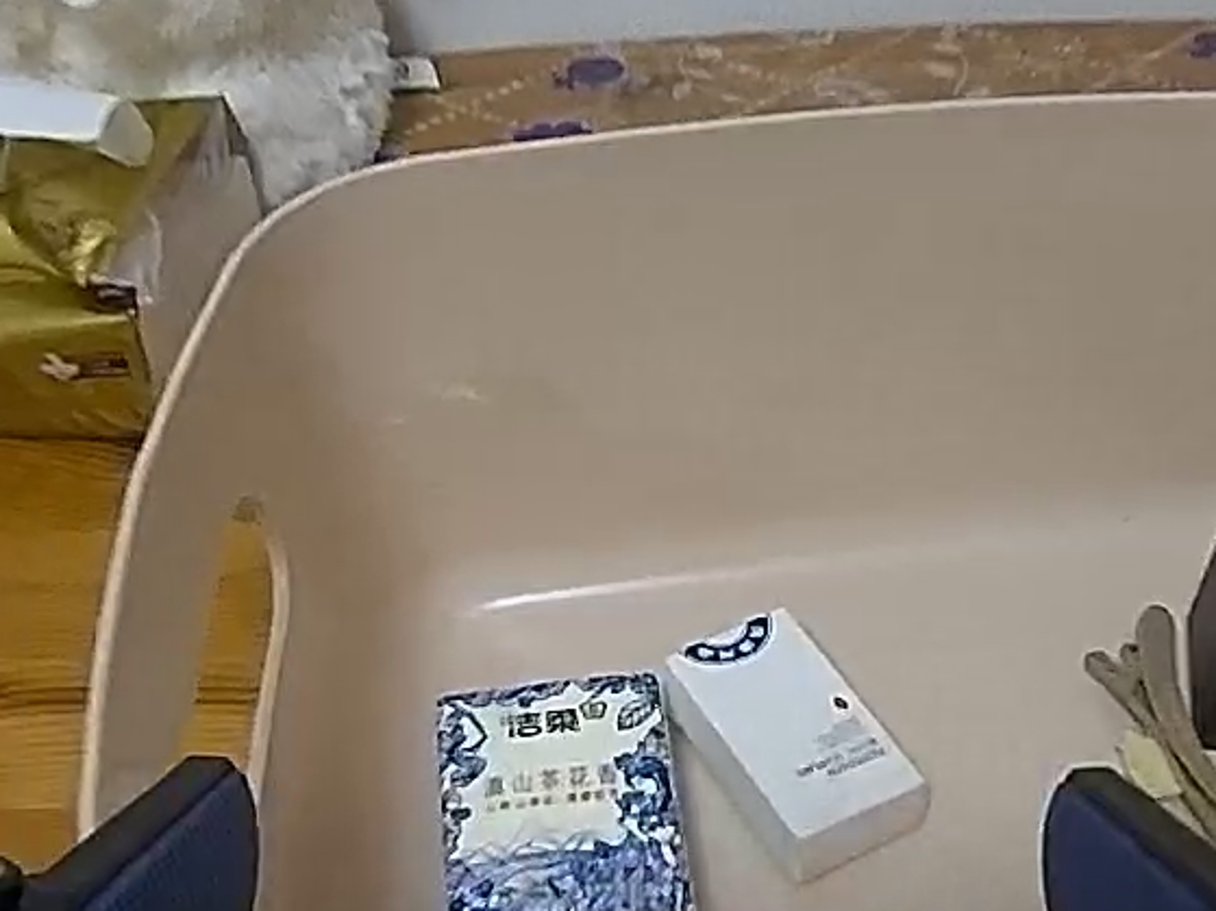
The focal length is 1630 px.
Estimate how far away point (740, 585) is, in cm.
38.1
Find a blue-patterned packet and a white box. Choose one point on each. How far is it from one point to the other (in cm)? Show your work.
Blue-patterned packet: pixel (549, 772), depth ≈ 31.7 cm
White box: pixel (816, 772), depth ≈ 32.4 cm
Offset in the image plane ≈ 5.4 cm
Depth offset = 32.4 - 31.7 = 0.7 cm
Total distance = √(offset in the image plane² + depth offset²) = √(5.4² + 0.7²) = 5.4 cm
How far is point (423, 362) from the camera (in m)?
0.347
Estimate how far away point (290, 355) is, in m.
0.317
